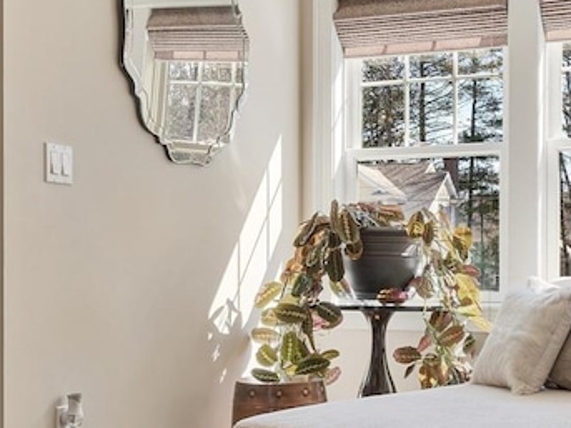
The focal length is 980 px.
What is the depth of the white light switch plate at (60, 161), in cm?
274.6
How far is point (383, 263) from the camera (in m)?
3.586
